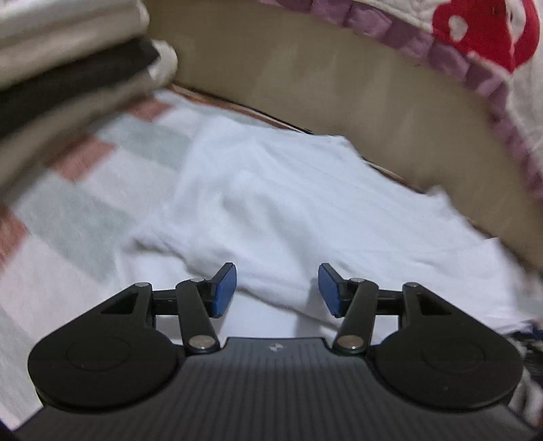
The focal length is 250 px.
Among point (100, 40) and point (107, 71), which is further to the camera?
point (107, 71)

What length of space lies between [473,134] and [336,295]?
0.38 metres

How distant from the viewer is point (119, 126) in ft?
0.84

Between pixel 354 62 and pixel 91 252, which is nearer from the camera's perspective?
pixel 91 252

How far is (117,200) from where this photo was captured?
0.630 feet

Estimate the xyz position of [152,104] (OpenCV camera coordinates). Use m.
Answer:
(-0.173, -0.152, 0.308)

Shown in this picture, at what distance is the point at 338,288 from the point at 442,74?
0.34 meters

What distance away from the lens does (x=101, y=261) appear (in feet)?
0.50

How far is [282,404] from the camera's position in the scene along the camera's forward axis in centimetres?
4.0

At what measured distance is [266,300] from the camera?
0.537 feet

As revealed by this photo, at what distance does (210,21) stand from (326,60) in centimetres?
19.4

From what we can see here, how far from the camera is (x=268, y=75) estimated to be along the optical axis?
34.7cm

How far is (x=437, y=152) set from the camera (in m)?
0.33

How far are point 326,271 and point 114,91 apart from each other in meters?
0.30

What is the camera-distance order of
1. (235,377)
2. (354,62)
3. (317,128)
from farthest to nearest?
(317,128), (354,62), (235,377)

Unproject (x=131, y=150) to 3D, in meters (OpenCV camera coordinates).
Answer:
(-0.152, -0.065, 0.236)

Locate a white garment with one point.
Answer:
(288, 210)

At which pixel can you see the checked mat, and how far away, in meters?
[85,190], 0.187 meters

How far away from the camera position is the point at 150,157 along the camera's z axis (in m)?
0.24
